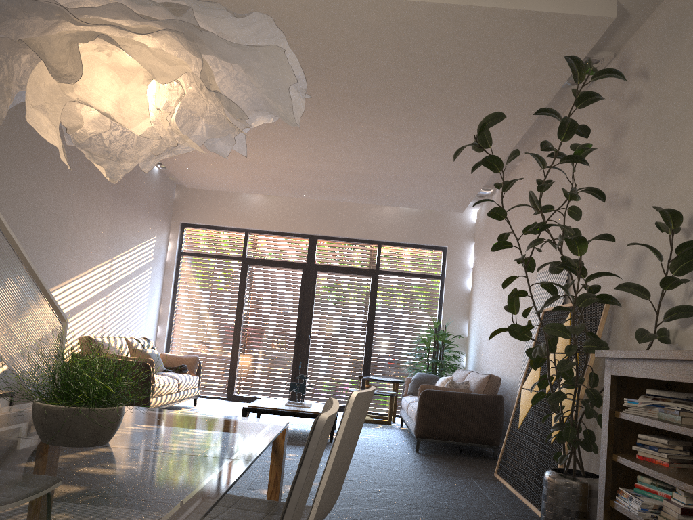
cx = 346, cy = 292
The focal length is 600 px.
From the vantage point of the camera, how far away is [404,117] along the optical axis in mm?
6073

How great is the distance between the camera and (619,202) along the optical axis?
4402mm

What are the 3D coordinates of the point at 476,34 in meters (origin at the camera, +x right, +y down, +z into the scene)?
(0.96, -1.90, 4.40)

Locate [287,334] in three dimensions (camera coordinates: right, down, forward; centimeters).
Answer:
(-100, 71, 1014)

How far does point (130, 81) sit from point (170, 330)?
29.3 feet

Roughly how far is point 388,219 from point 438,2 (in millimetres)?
6116

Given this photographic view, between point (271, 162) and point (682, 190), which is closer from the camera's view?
point (682, 190)

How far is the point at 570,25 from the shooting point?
4170mm

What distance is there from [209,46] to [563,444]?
3416mm

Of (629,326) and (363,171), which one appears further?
(363,171)

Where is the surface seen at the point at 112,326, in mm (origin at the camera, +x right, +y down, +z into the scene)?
(-3176, 448, 8141)

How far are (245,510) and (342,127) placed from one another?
16.8ft

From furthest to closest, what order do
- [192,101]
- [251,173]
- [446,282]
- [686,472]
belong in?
1. [446,282]
2. [251,173]
3. [686,472]
4. [192,101]

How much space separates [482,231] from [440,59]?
4.97 metres

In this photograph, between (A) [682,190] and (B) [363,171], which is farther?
(B) [363,171]

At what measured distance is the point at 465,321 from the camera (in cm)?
994

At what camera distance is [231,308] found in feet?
33.4

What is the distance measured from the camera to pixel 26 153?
18.8 feet

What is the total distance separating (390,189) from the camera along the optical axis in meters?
8.82

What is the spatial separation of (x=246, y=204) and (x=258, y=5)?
600cm

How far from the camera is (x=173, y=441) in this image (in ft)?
5.90

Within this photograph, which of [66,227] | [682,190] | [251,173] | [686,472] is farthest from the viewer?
[251,173]

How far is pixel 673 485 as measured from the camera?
2.63 meters
